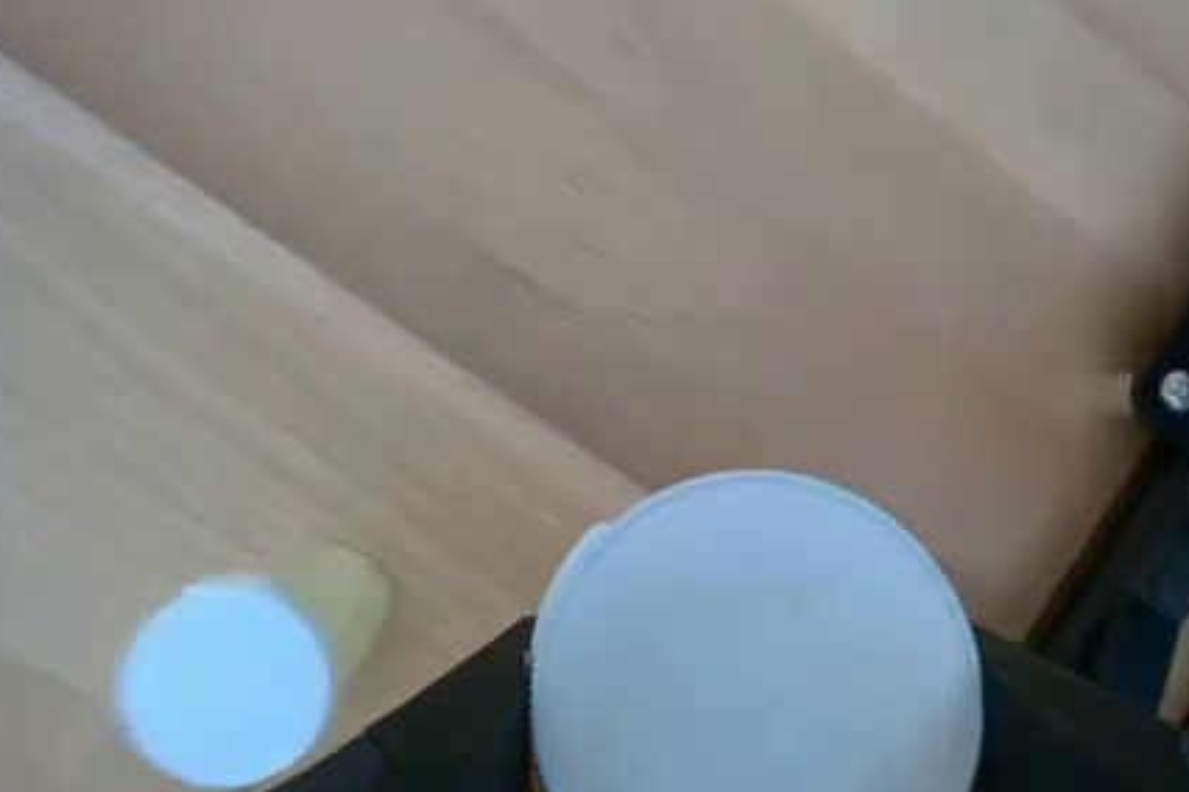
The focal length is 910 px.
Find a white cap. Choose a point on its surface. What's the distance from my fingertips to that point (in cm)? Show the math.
Where the fingertips would meet: pixel (762, 648), depth ≈ 10.9 cm
White cap: pixel (221, 679), depth ≈ 11.9 cm
Forward = object depth − fingertip depth = 11.9 − 10.9 = 1.0 cm
Right of the fingertips ≈ -7.0 cm
Down from the fingertips ≈ 0.6 cm
Total distance = √(forward² + right² + down²) = √(1.0² + (-7.0)² + 0.6²) = 7.1 cm
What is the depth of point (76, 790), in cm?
18.0
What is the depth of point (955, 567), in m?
0.247
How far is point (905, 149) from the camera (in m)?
0.234
